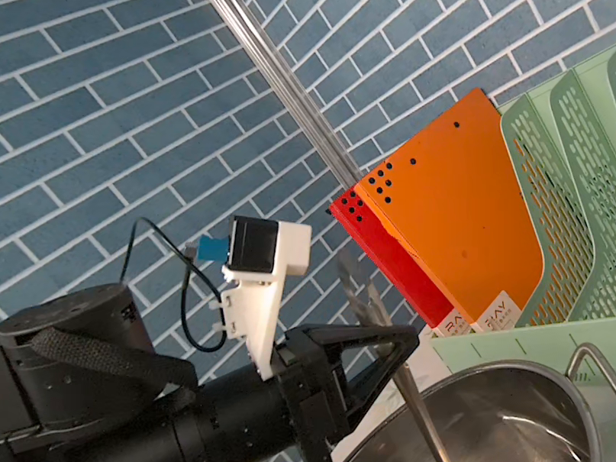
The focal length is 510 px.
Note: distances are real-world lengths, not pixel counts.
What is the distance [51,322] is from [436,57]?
623 millimetres

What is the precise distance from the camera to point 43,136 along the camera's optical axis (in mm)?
860

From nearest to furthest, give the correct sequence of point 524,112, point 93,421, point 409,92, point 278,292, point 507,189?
1. point 93,421
2. point 278,292
3. point 524,112
4. point 507,189
5. point 409,92

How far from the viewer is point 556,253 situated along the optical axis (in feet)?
1.983

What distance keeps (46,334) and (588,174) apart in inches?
21.54

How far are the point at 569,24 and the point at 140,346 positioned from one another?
0.571m

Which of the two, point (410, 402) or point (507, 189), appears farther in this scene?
point (507, 189)

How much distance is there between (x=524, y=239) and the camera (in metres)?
0.657

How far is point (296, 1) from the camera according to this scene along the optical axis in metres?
0.915

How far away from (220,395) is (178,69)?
2.382 feet

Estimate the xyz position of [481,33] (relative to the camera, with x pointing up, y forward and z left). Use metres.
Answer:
(0.258, 0.682, -0.240)

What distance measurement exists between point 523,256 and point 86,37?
714 millimetres

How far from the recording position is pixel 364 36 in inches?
33.25

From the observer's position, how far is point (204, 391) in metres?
0.340

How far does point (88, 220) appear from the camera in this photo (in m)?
0.861

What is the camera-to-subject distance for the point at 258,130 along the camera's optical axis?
1.000 metres

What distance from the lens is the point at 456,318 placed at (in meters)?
0.688

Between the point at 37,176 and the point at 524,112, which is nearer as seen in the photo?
the point at 524,112

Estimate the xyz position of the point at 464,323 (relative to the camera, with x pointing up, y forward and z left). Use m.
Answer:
(-0.121, 0.686, -0.217)

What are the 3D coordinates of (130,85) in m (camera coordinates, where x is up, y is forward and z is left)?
(0.208, 0.923, 0.248)

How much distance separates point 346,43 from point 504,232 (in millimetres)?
420

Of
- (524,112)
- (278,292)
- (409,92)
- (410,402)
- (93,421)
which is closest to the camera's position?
(93,421)

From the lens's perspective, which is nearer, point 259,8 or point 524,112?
point 524,112
